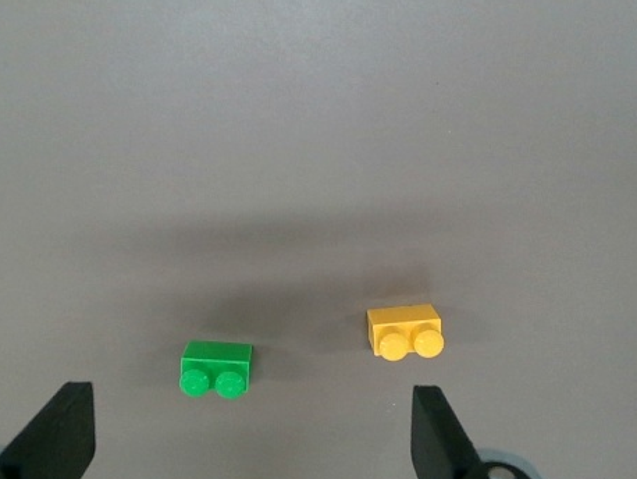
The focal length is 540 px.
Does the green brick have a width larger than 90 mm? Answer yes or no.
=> no
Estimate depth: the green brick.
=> about 488 mm
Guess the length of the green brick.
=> about 63 mm
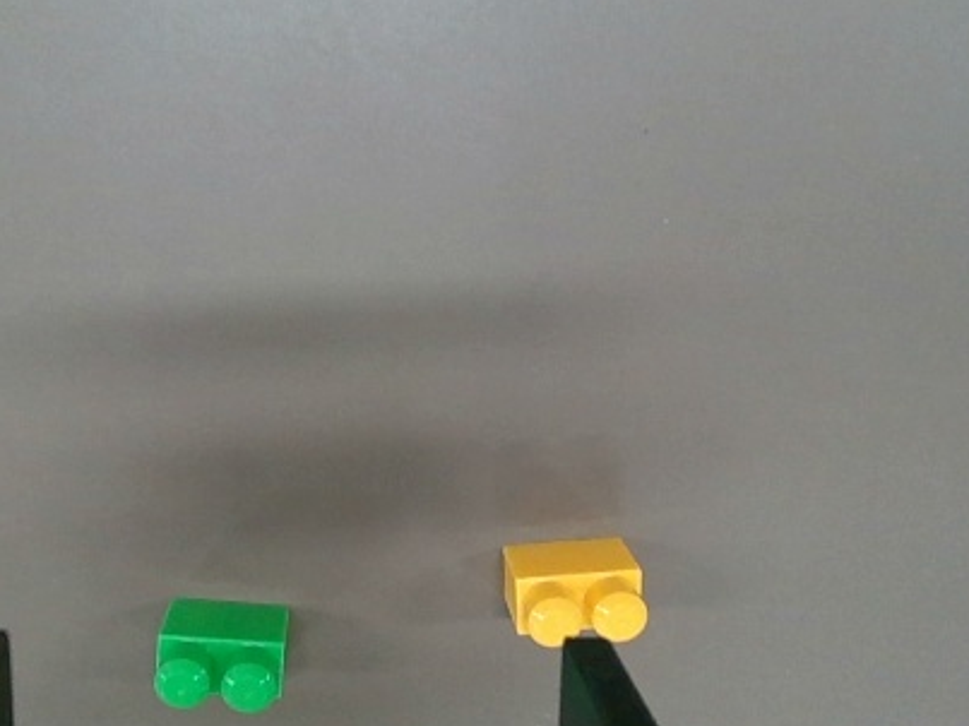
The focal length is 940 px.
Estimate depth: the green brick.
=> about 454 mm
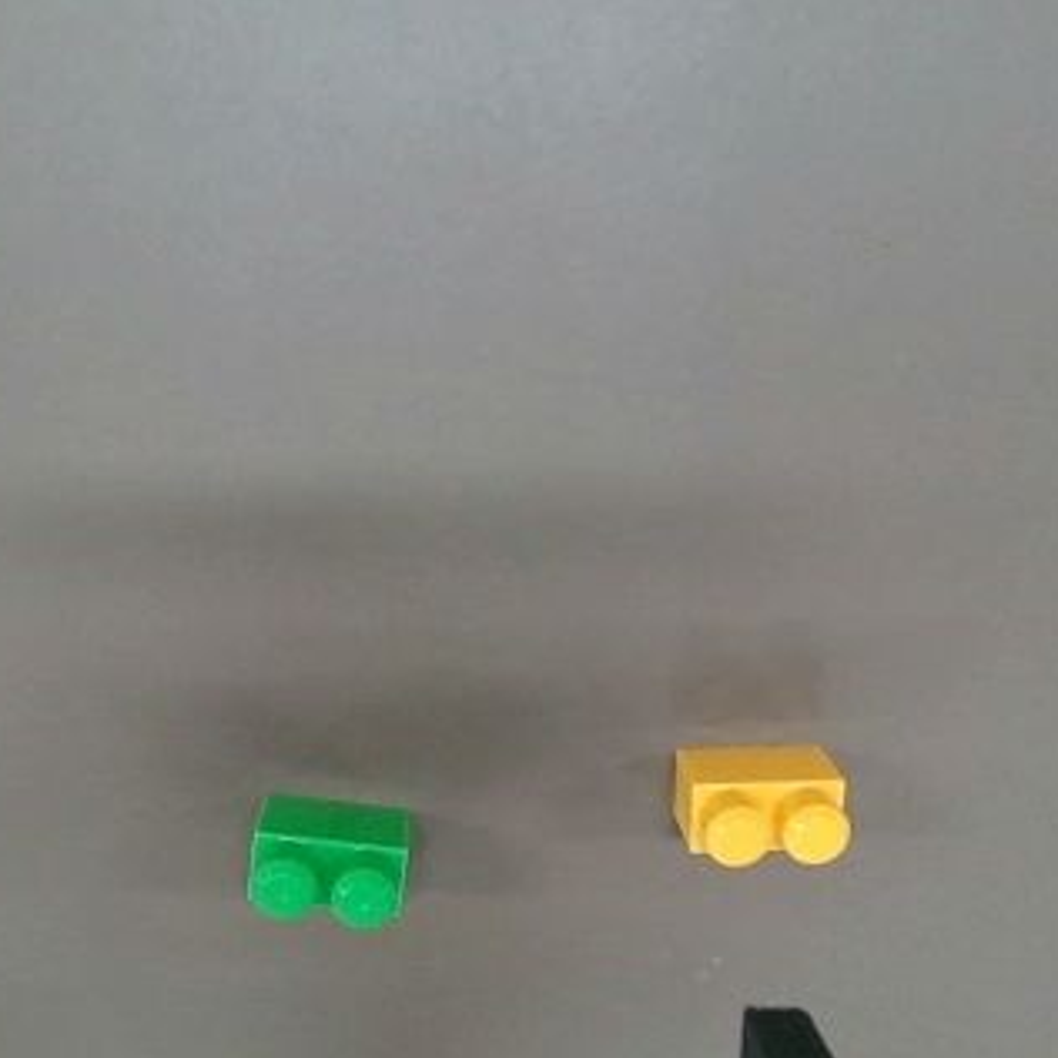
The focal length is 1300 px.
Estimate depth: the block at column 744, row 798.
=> about 519 mm
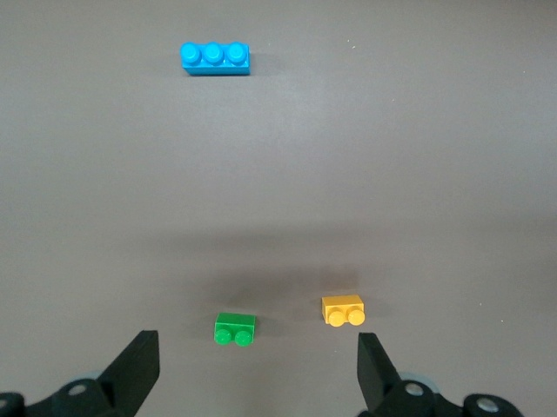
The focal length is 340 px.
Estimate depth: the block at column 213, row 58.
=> about 461 mm
